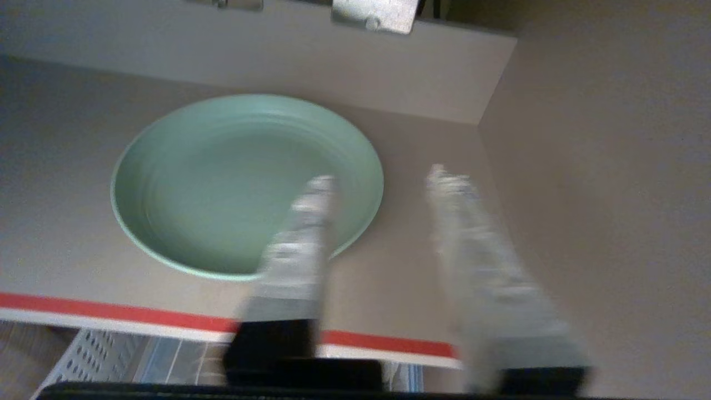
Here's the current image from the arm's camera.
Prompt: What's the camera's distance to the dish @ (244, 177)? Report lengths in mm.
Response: 305 millimetres.

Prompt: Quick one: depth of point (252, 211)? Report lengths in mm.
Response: 284 millimetres.

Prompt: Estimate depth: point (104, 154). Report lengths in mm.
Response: 310 millimetres.

